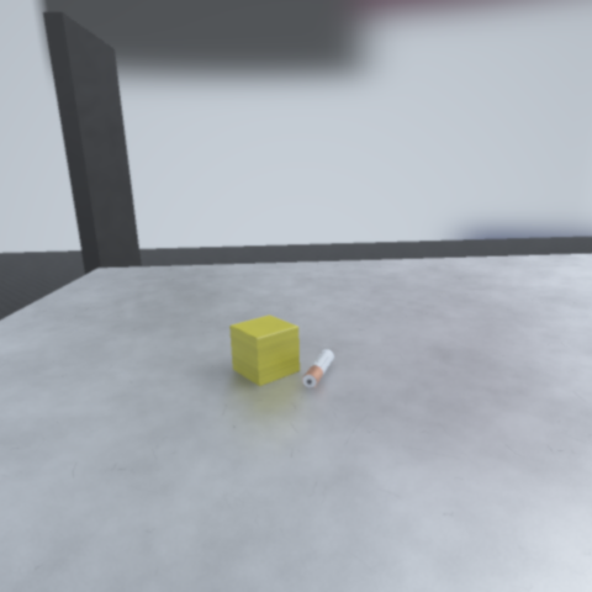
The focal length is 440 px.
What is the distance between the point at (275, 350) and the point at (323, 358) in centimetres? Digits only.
3.8

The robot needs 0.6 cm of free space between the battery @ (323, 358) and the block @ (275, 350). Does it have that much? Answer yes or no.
Yes

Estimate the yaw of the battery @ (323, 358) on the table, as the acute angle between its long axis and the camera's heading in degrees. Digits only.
20

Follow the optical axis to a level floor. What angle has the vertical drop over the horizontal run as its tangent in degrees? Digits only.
16

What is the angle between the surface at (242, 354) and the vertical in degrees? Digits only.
0

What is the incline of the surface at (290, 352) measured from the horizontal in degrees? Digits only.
90

